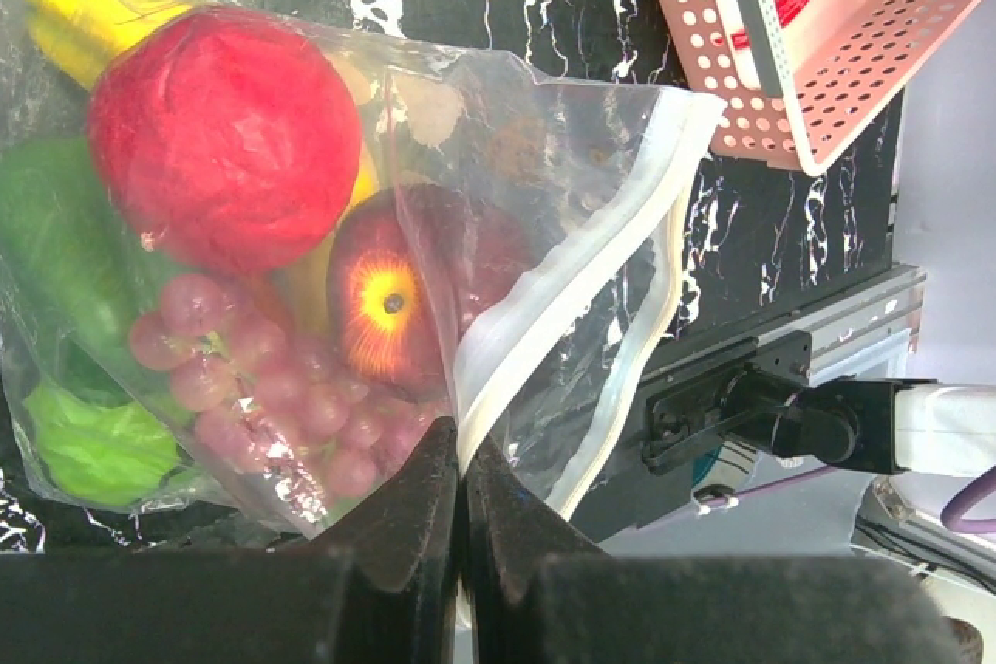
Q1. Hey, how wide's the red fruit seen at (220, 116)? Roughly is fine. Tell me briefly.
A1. That'd be about 7 cm.

